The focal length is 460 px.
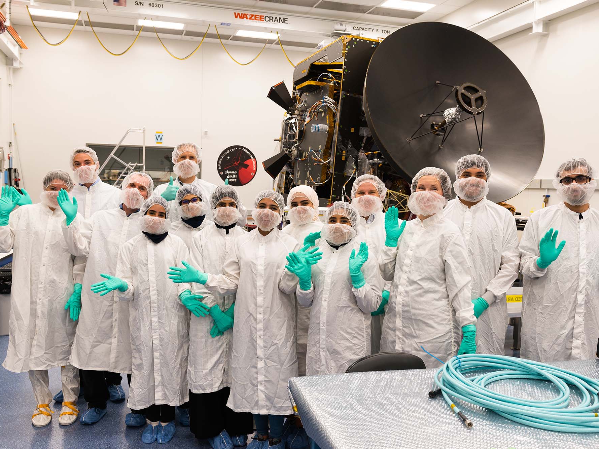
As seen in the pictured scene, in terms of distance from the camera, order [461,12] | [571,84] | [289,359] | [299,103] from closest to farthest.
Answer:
[289,359] → [299,103] → [571,84] → [461,12]

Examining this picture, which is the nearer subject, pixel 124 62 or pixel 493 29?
pixel 493 29

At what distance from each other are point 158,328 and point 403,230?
1357mm

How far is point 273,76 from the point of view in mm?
10152

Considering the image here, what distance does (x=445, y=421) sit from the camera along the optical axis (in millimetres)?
1139

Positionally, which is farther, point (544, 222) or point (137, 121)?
point (137, 121)

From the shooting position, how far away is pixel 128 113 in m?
9.47

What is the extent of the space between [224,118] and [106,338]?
788cm

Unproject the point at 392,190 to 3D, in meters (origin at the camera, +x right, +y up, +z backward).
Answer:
(0.72, 0.26, -3.57)

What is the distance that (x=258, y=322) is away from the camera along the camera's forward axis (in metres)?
2.26

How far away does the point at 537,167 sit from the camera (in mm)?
3511

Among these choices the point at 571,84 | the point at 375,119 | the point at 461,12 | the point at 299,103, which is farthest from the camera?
the point at 461,12

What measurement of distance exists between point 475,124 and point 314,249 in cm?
200

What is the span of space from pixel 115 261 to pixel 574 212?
8.28 feet

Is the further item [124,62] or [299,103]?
[124,62]

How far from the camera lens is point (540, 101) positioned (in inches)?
274

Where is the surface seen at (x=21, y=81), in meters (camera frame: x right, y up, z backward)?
(-5.31, 2.74, -8.93)

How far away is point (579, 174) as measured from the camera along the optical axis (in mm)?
2357

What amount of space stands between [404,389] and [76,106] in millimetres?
9598

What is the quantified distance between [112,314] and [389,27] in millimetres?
8005

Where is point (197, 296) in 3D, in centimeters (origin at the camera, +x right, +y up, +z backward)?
(-50, -35, -230)

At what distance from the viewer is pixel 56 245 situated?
2662mm

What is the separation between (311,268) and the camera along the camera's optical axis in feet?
7.16
